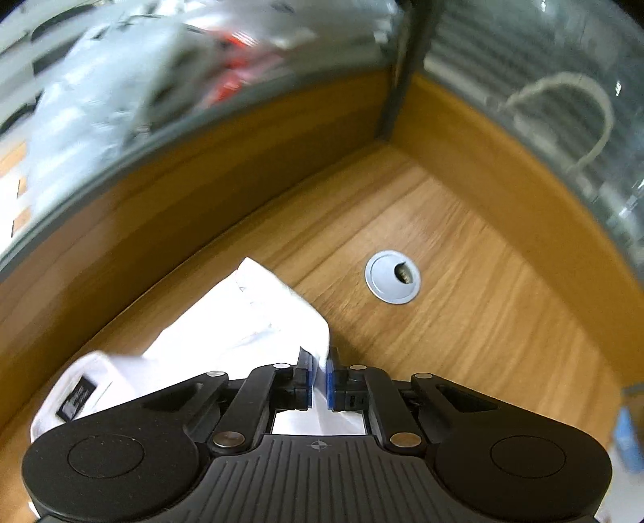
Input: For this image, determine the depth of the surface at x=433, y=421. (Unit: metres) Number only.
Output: 0.068
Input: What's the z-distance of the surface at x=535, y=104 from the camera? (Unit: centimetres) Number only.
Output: 22.1
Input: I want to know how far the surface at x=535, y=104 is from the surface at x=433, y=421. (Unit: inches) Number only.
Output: 13.3
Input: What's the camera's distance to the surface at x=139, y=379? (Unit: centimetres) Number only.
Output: 19.4
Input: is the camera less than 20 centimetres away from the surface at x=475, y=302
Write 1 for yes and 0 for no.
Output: 0
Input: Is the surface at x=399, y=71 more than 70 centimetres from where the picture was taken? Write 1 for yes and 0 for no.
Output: 0
